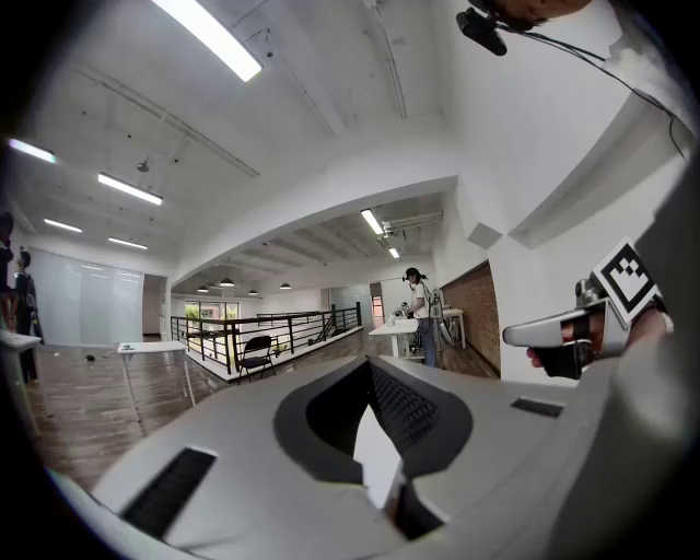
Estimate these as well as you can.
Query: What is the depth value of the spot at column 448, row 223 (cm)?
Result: 259.3 cm.
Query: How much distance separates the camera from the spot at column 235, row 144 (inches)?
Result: 58.0 in.
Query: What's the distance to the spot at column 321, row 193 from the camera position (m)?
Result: 1.592 m.
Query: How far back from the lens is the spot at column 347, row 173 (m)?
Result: 1.497 m.
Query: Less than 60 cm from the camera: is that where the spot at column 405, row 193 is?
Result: No.
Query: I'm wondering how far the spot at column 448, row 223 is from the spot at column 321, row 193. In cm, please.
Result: 223.1 cm.
